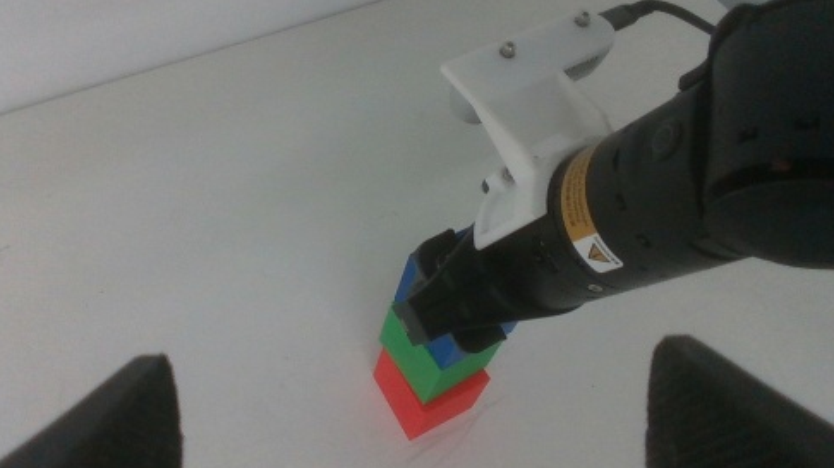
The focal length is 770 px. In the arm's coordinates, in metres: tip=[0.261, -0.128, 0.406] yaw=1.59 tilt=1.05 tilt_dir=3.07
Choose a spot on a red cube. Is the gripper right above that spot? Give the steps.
Red cube: at (416, 414)
Spot straight below the gripper: below the picture
Offset right in the picture ≈ 0.053 m
Offset up in the picture ≈ 0.146 m
Picture right, in the arm's axes = (cos(yaw), sin(yaw)) = (cos(1.59), sin(1.59)) = (-0.019, 1.000)
Picture up, in the arm's axes = (-sin(yaw), cos(yaw)) = (-1.000, -0.019)
Move = offset right * picture right + offset up * picture up = 0.053 * (-0.019, 1.000) + 0.146 * (-1.000, -0.019) = (-0.147, 0.050) m
Goal = tip + move = (0.261, -0.128) + (-0.147, 0.050) = (0.114, -0.078) m
Length of the move = sqrt((-0.147)^2 + 0.050^2) = 0.155 m
Lined up (within 0.02 m)? 0.155 >= 0.02, so no
